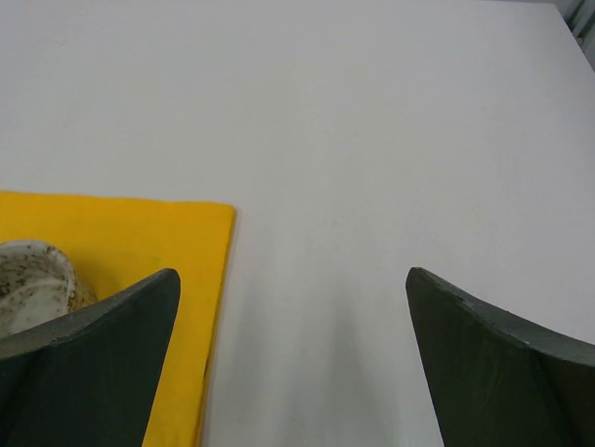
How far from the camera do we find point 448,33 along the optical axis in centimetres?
39.4

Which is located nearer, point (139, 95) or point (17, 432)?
point (17, 432)

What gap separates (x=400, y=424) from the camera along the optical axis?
0.19 meters

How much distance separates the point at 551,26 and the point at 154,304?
48.7 cm

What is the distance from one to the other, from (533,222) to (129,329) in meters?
0.27

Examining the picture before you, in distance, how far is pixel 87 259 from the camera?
0.798 feet

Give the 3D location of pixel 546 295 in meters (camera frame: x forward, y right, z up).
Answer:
(0.235, 0.156, -0.045)

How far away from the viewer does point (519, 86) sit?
1.144 feet

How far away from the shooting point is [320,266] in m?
0.24

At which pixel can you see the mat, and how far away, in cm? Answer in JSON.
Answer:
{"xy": [166, 253], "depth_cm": 24.6}

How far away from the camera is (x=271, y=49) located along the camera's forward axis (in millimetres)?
374

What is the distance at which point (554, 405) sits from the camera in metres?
0.07

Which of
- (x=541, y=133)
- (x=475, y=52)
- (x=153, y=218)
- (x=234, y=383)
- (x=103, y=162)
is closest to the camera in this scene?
(x=234, y=383)

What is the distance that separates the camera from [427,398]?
0.20 m

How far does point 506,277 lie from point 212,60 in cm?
31.1

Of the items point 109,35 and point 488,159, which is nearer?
point 488,159

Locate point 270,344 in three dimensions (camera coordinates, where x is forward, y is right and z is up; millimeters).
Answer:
(216, -15, -69)

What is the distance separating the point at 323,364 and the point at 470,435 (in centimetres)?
11.9
